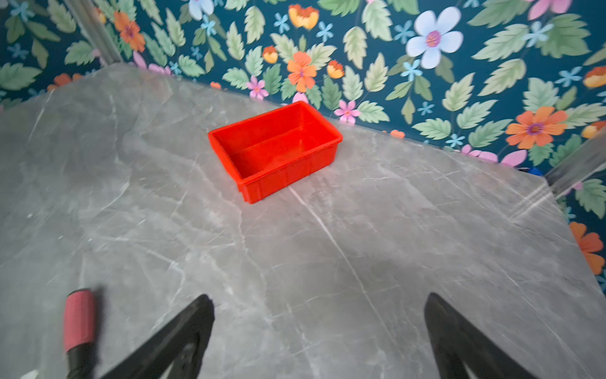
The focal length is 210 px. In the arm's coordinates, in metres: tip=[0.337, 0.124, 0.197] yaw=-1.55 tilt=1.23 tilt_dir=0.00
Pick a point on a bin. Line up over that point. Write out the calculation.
Bin: at (289, 174)
Going straight down, the gripper lands at: (297, 363)
Offset right in the image: about -0.023 m
Offset up in the image: about 0.231 m
Image right, in the arm's axes = (cos(yaw), sin(yaw)) = (cos(-1.55), sin(-1.55)) = (0.021, -1.000)
Image up, in the arm's axes = (-sin(yaw), cos(yaw)) = (1.000, 0.021)
Move = offset right * image right + offset up * image up = -0.023 * (0.021, -1.000) + 0.231 * (1.000, 0.021) = (0.231, 0.028) m
New position = tip + move = (0.337, 0.124) + (0.231, 0.028) = (0.568, 0.152) m
Distance to move = sqrt(0.231^2 + 0.028^2) = 0.233 m
Already lined up (within 0.02 m)? 0.233 >= 0.02, so no
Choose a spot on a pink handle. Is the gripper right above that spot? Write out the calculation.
Pink handle: at (79, 320)
Going straight down, the gripper lands at: (297, 363)
Offset right in the image: about -0.235 m
Offset up in the image: about 0.030 m
Image right, in the arm's axes = (cos(yaw), sin(yaw)) = (cos(-1.55), sin(-1.55)) = (0.021, -1.000)
Image up, in the arm's axes = (-sin(yaw), cos(yaw)) = (1.000, 0.021)
Move = offset right * image right + offset up * image up = -0.235 * (0.021, -1.000) + 0.030 * (1.000, 0.021) = (0.025, 0.236) m
New position = tip + move = (0.337, 0.124) + (0.025, 0.236) = (0.362, 0.360) m
Distance to move = sqrt(0.025^2 + 0.236^2) = 0.237 m
Lined up (within 0.02 m)? 0.237 >= 0.02, so no
